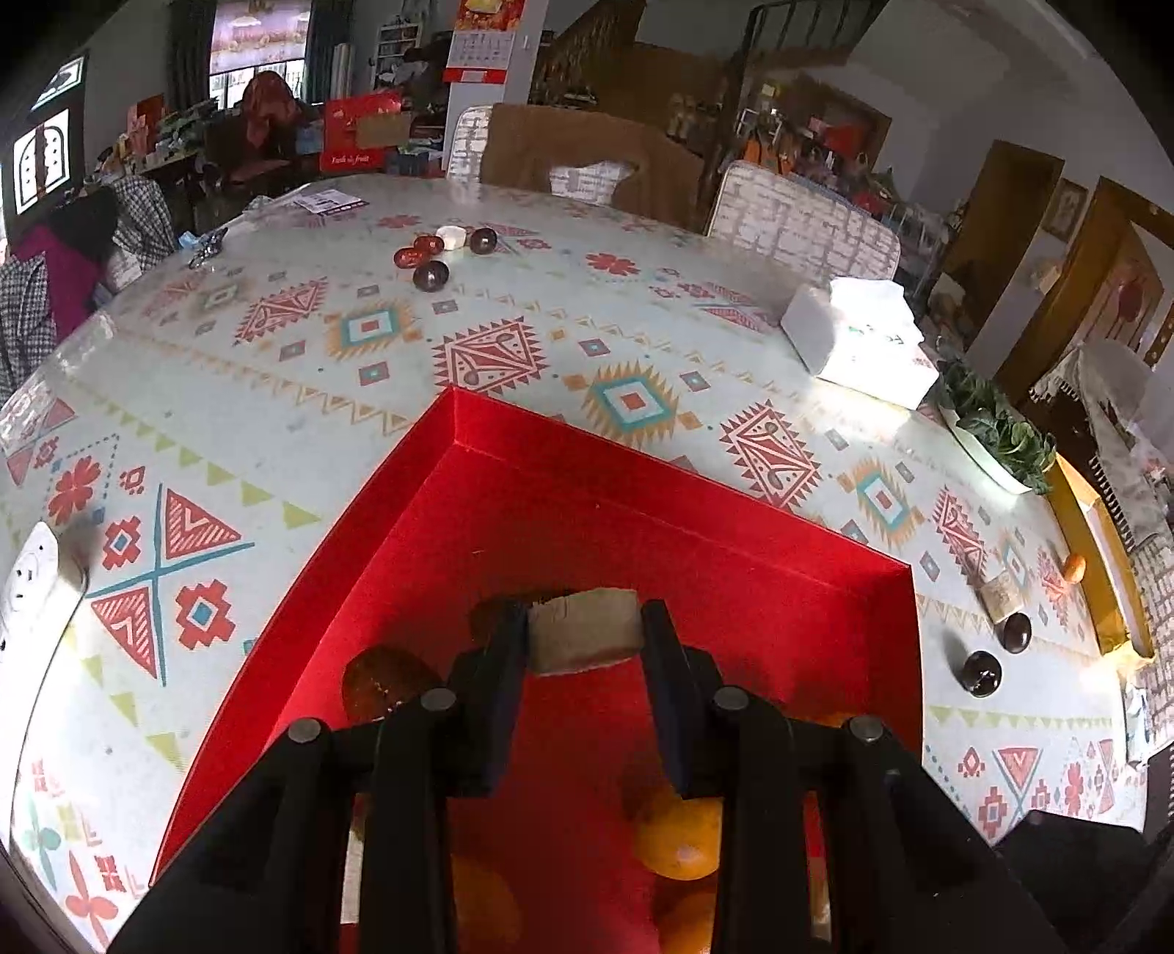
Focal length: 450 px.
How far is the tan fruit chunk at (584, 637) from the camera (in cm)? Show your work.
Actual size ≈ 2.0 cm
Edge pixels: (579, 591), (588, 670)
Size in the image = √((588 − 579)² + (670 − 591)²) = 80 px
Depth = focal length × actual size ÷ size in the image = 450 × 2.0 ÷ 80 = 11.2 cm
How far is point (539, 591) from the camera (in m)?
0.17
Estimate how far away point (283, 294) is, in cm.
27.9
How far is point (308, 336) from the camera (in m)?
0.25
